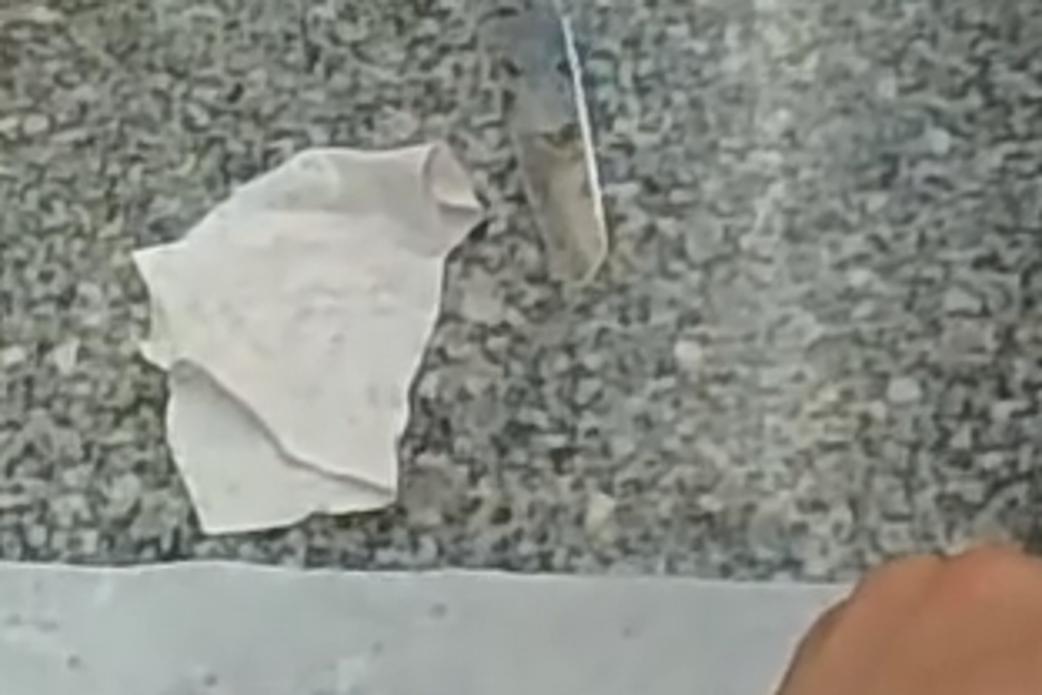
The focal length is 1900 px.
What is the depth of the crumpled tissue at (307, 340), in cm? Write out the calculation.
Edge pixels: (304, 150), (302, 523)
Actual size: about 8.8 cm
Apparent size = sqrt((304 - 302)^2 + (523 - 150)^2) = 373 px
Depth = focal length * actual size / apparent size = 1900 * 8.8 / 373 = 44.8 cm
